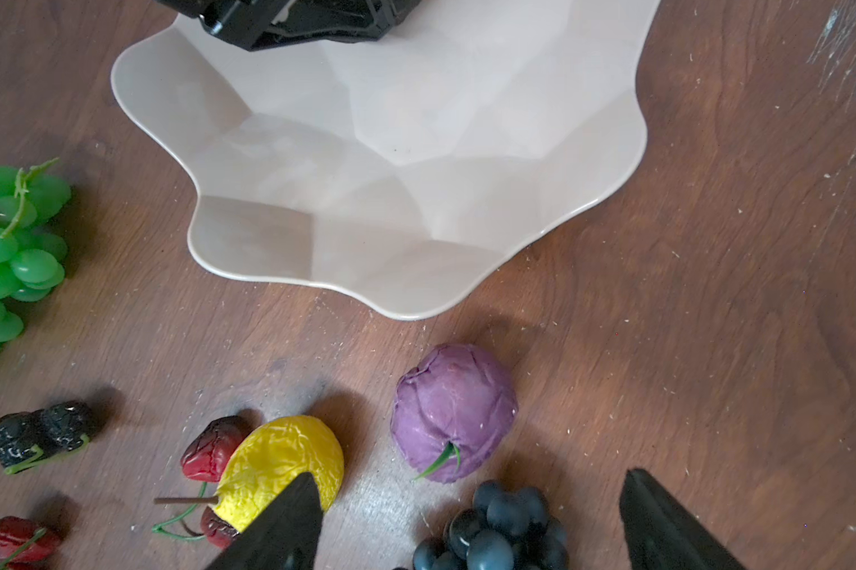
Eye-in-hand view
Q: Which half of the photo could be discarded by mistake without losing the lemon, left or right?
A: Right.
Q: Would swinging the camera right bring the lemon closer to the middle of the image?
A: No.
